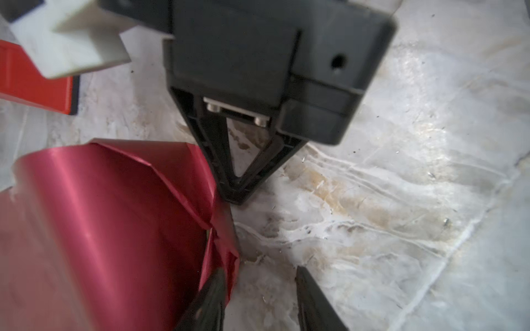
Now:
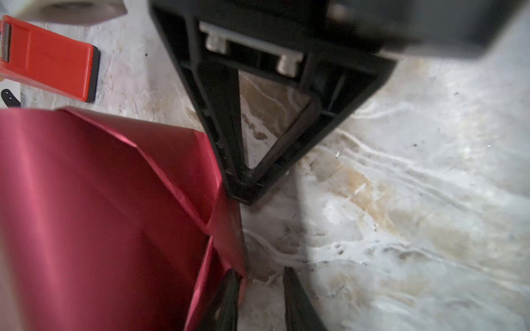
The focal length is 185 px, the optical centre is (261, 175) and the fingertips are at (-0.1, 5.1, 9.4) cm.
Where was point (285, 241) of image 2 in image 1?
[268, 228]
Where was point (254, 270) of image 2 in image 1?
[245, 254]
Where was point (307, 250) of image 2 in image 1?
[285, 233]
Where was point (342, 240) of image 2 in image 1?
[310, 223]
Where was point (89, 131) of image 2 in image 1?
[115, 157]
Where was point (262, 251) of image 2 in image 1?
[250, 238]
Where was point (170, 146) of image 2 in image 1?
[173, 161]
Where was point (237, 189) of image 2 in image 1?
[229, 194]
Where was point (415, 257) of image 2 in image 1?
[357, 230]
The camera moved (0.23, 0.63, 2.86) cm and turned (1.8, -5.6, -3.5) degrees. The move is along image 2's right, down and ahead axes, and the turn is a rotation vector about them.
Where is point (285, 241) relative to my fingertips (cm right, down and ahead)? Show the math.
Match in image 1: (268, 228)
Lens distortion: small
Corrected for the turn = (268, 228) rotated by (-1.8, 5.6, 3.5) degrees = (283, 236)
Parallax in y = 236 − 241 = -5 px, too small to triangulate
Estimated depth ≈ 10.9 cm
Right of the camera ≈ 1.4 cm
Down from the camera ≈ 3.6 cm
Offset = (right, down, depth) − fingertips = (1.4, 3.6, 10.9) − (-0.1, 5.1, 9.4) = (1.5, -1.5, 1.5) cm
Between the fingers? no
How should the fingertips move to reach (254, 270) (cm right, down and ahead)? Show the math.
Match in image 1: (245, 254)
Lens distortion: small
Corrected for the turn = (245, 254) rotated by (-1.8, 5.6, 3.5) degrees = (258, 260)
Parallax in y = 260 − 270 = -10 px
Pixels from centre = 260 − 175 = 85 px
Depth = (focal length × move down − pixels from centre × move ahead) / parallax = (185 × 0.63 − 85 × 2.86) / (-10) = (116.55 − 243.1) / (-10) = -126.55 / (-10) = 12.7 cm
Right of the camera ≈ -0.4 cm
Down from the camera ≈ 6.1 cm
Offset = (right, down, depth) − fingertips = (-0.4, 6.1, 12.7) − (-0.1, 5.1, 9.4) = (-0.3, 1.0, 3.3) cm
Between the fingers? no
